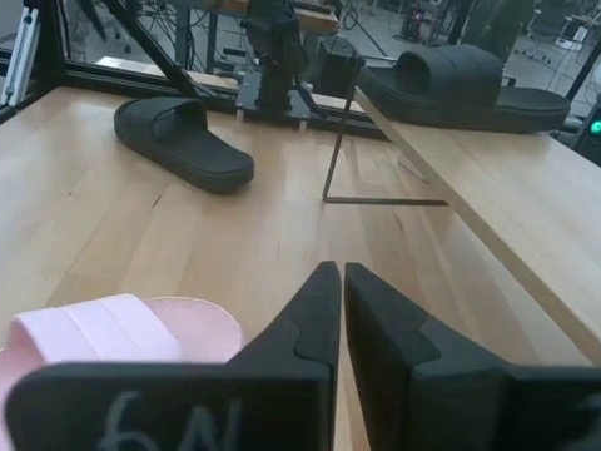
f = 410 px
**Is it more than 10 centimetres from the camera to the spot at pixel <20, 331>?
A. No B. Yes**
B. Yes

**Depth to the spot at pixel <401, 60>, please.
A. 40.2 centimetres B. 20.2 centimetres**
A. 40.2 centimetres

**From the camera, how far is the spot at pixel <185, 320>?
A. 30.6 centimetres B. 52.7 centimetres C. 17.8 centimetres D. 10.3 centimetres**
A. 30.6 centimetres

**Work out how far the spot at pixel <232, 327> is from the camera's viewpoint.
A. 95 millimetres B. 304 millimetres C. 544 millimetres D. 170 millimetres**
B. 304 millimetres

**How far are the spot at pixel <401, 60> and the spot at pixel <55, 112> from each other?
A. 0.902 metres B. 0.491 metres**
B. 0.491 metres

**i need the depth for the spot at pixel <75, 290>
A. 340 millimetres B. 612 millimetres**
A. 340 millimetres

